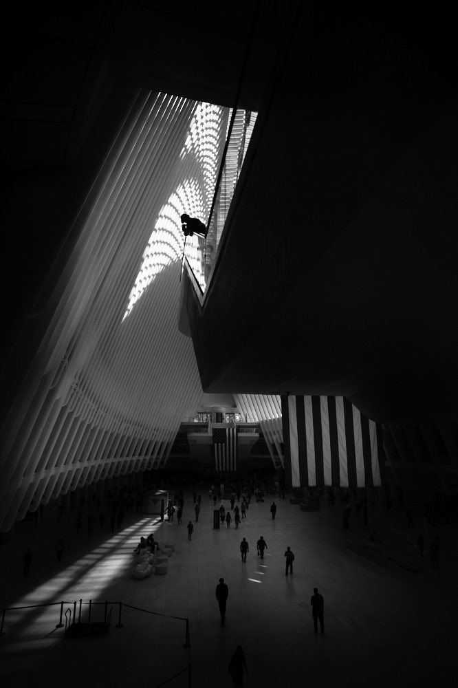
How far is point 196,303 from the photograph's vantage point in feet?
41.5

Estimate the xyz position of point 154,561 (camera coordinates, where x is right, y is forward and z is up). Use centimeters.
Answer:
(-238, 1316, -695)

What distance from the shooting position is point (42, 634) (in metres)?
8.58

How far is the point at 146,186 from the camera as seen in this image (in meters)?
12.5

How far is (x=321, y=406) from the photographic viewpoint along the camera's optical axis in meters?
12.4

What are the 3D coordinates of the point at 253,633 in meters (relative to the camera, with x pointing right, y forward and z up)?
(0.49, 8.35, -5.86)

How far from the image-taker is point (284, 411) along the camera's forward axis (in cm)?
1202

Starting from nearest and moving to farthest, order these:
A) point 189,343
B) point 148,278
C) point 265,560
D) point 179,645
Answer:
1. point 179,645
2. point 265,560
3. point 148,278
4. point 189,343

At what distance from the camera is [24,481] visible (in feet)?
40.2

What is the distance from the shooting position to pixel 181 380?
3397 cm

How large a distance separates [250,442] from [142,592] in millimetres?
33867

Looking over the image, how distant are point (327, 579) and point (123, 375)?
44.7ft

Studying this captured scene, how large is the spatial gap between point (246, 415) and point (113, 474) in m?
22.8

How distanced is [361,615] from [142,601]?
5.28 meters

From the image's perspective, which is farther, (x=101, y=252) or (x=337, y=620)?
(x=101, y=252)

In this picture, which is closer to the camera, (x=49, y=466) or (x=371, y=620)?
(x=371, y=620)

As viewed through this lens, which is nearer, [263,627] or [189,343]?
[263,627]

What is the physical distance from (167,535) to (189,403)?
69.4 ft

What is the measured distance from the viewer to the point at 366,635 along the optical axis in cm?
817

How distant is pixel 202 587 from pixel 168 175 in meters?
13.5

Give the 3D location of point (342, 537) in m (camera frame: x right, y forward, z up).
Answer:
(4.66, 16.97, -7.97)

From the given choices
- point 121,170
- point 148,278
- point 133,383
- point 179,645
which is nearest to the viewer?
point 179,645

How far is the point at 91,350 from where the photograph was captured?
15.4 meters
